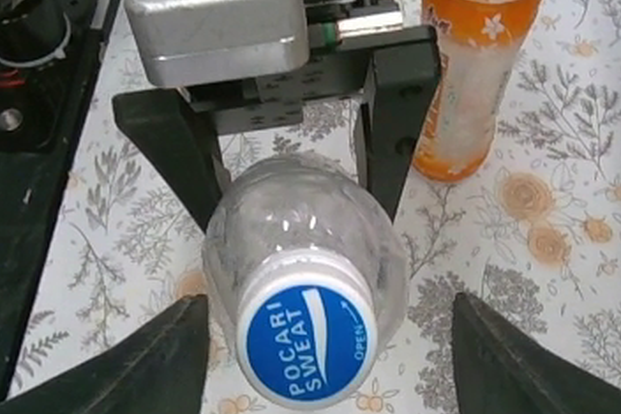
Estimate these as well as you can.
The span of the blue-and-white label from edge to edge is 25 millimetres.
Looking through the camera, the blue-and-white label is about 141 millimetres away.
